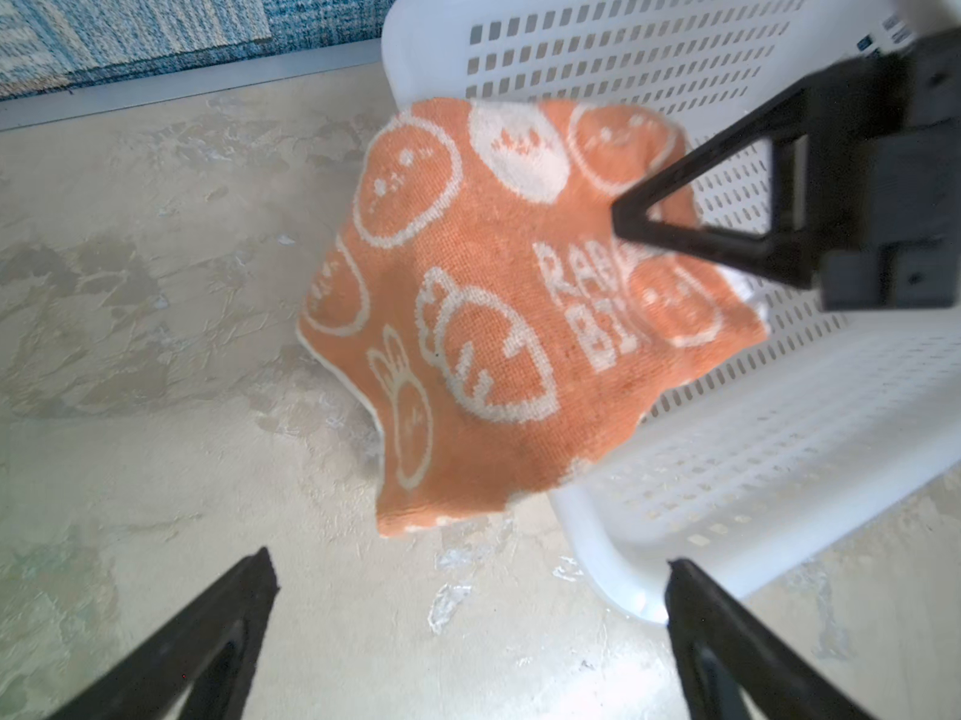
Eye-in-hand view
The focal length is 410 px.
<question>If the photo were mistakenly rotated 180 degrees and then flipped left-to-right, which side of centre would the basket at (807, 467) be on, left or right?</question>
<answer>Right.</answer>
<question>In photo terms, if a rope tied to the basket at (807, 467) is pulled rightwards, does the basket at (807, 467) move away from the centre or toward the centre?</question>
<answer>Away from the centre.</answer>
